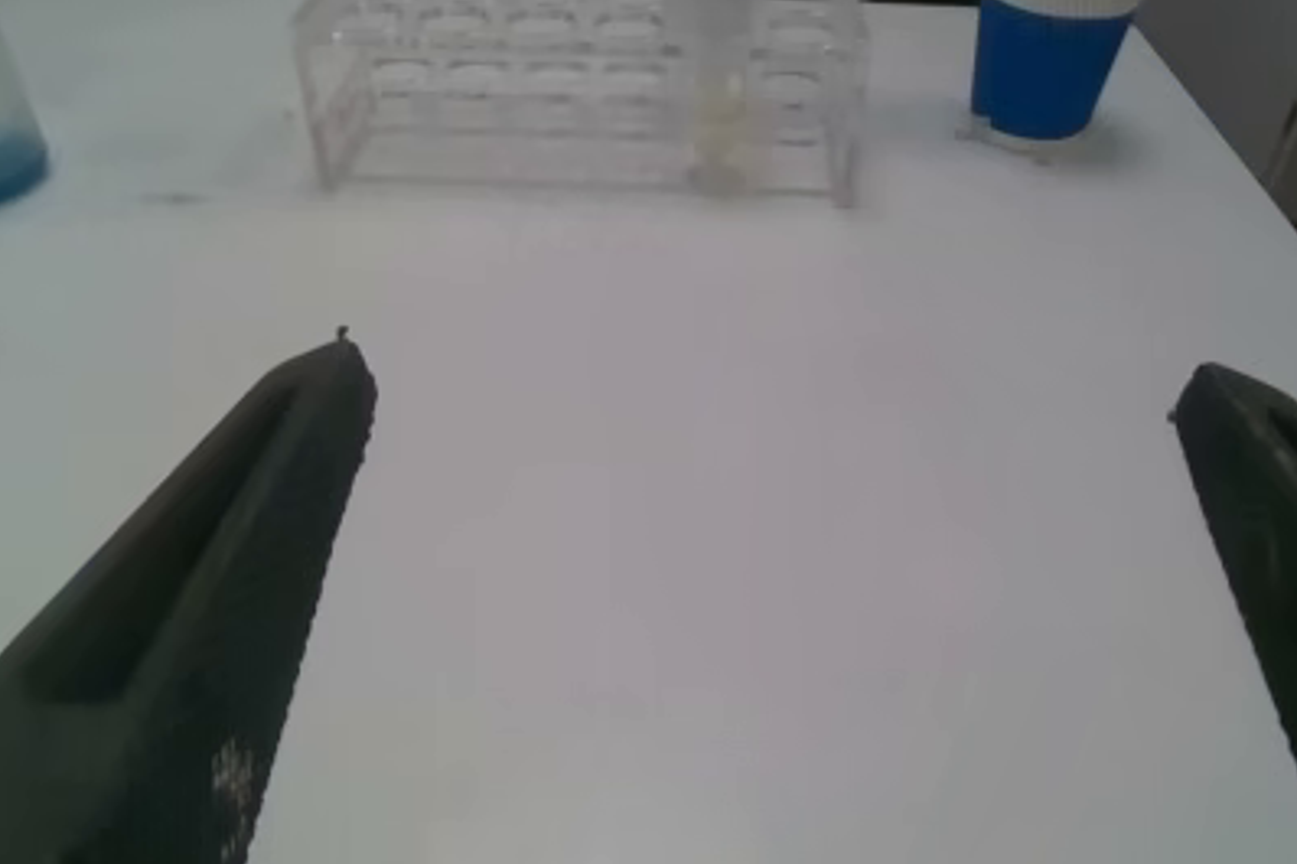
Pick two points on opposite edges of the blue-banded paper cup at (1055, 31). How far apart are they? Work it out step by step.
Real size ≈ 6.4 cm
Opposite edges: (980, 25), (1123, 38)
Size in the image = √((1123 − 980)² + (38 − 25)²) = 144 px
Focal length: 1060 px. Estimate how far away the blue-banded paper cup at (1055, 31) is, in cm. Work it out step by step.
Depth = focal length × real size / size in the image = 1060 × 6.4 / 144 = 47.1 cm
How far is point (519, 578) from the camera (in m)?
0.31
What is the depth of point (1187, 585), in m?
0.32
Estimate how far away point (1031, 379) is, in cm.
38.5
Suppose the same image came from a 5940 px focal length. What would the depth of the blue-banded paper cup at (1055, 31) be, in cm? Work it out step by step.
Depth = focal length × real size / size in the image = 5940 × 6.4 / 144 = 264.0 cm
